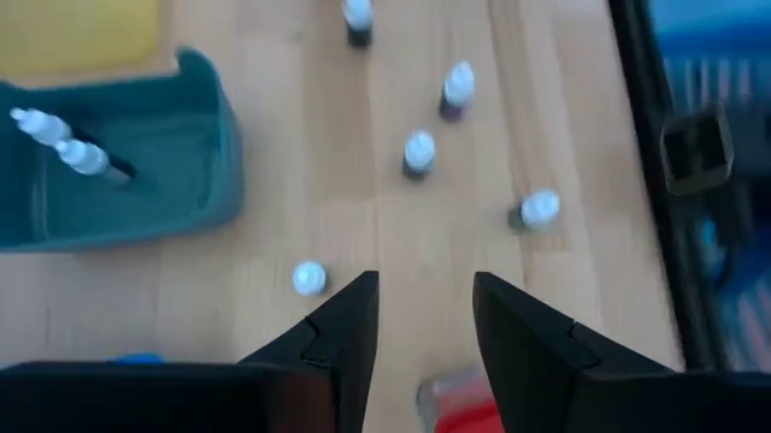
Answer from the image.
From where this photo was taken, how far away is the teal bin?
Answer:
Approx. 26.4 cm.
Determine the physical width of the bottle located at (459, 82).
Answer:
Approx. 1.8 cm.
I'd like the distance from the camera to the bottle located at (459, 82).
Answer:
Approx. 23.5 cm.
